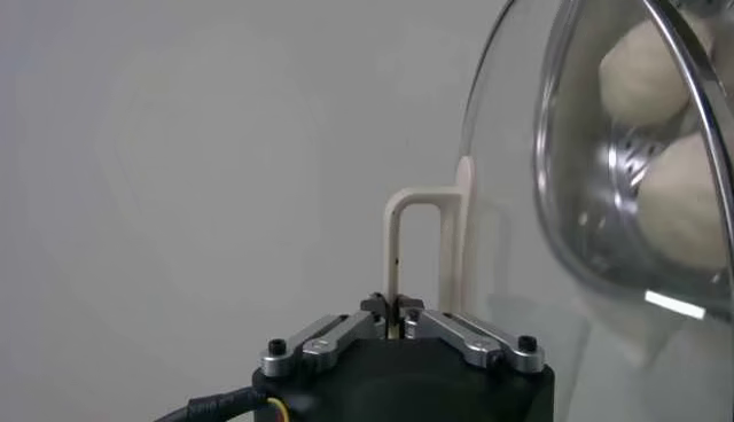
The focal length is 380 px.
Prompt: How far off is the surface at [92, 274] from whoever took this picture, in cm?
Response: Around 57.2 cm.

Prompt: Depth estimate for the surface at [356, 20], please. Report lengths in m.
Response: 0.496 m from the camera.

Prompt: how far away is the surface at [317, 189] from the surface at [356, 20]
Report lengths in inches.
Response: The distance is about 9.2 in.

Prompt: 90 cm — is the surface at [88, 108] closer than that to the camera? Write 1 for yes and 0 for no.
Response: 1

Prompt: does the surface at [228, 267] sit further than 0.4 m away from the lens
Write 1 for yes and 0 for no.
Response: 1

